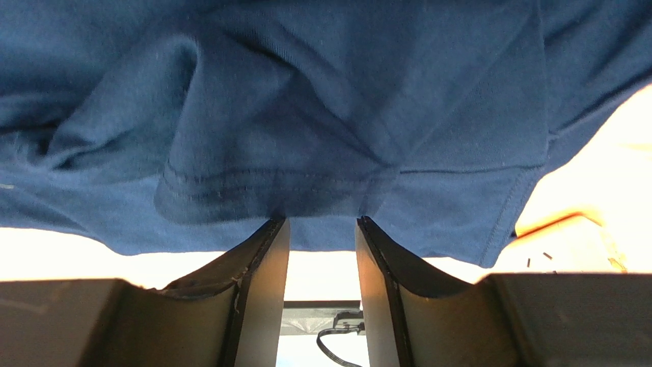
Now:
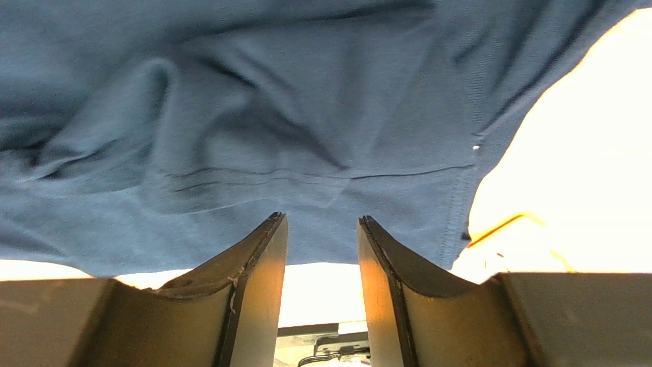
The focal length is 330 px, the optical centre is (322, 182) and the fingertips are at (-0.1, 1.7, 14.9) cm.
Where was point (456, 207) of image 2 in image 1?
[509, 208]
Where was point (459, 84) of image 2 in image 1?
[545, 73]
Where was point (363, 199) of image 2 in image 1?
[404, 194]
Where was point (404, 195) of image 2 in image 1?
[452, 193]
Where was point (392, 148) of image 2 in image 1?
[449, 143]
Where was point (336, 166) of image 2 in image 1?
[379, 164]
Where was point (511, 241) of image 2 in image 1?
[562, 241]
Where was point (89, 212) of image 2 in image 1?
[111, 193]
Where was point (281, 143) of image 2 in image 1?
[319, 137]
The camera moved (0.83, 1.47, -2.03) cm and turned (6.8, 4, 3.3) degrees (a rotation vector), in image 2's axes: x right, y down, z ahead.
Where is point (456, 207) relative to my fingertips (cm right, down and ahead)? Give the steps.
In image 1: (509, 208)
Lens distortion: small
Corrected for the turn = (509, 208) rotated by (-6.8, -4, -3.3) degrees = (484, 236)
Shift in y = 236 - 207 = 29 px
Pixels from centre = 236 - 182 = 54 px
Depth = (focal length * move down - pixels from centre * move ahead) / shift = (330 * 1.47 - 54 * (-2.03)) / 29 = (485.1 - (-109.62)) / 29 = 594.72 / 29 = 20.5 cm
Right of the camera = (x - centre x) * depth / focal length = (456 - 322) * 20.5 / 330 = 8.3 cm
Down from the camera = (y - centre y) * depth / focal length = (207 - 182) * 20.5 / 330 = 1.6 cm
Offset = (right, down, depth) - fingertips = (8.3, 1.6, 20.5) - (-0.1, 1.7, 14.9) = (8.4, -0.1, 5.6) cm
Between the fingers? no
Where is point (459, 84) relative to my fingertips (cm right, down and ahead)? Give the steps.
In image 1: (545, 73)
Lens distortion: small
Corrected for the turn = (545, 73) rotated by (-6.8, -4, -3.3) degrees = (502, 108)
Shift in x = 502 - 459 = 43 px
Pixels from centre = 502 - 322 = 180 px
Depth = (focal length * move right - pixels from centre * move ahead) / shift = (330 * 0.83 - 180 * (-2.03)) / 43 = (273.9 - (-365.4)) / 43 = 639.3 / 43 = 14.9 cm
Right of the camera = (x - centre x) * depth / focal length = (459 - 322) * 14.9 / 330 = 6.2 cm
Down from the camera = (y - centre y) * depth / focal length = (84 - 182) * 14.9 / 330 = -4.4 cm
Offset = (right, down, depth) - fingertips = (6.2, -4.4, 14.9) - (-0.1, 1.7, 14.9) = (6.3, -6.1, 0.0) cm
Between the fingers? no
